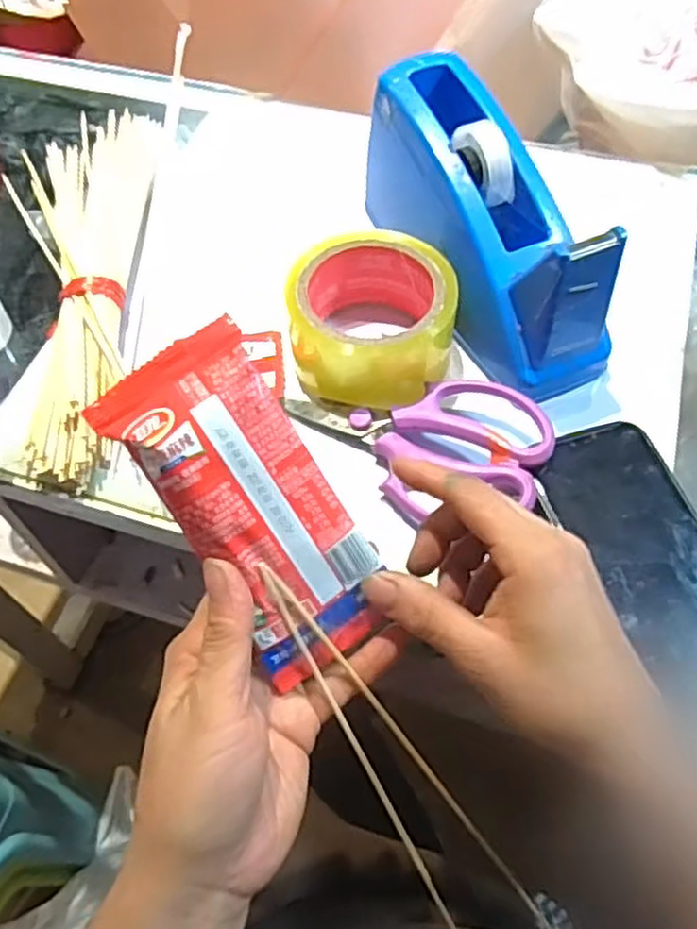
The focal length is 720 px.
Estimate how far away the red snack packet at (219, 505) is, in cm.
27.8
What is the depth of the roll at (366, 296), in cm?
43.7
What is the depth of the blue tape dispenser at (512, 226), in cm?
45.1
